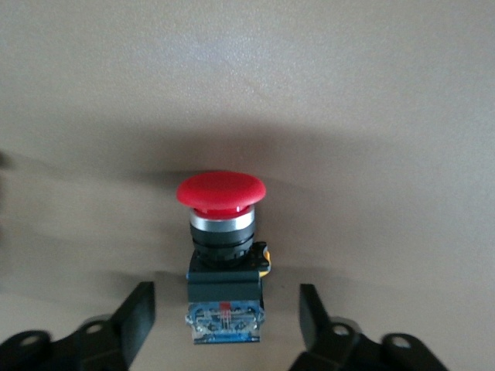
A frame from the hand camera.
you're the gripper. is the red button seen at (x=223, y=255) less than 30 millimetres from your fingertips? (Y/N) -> N
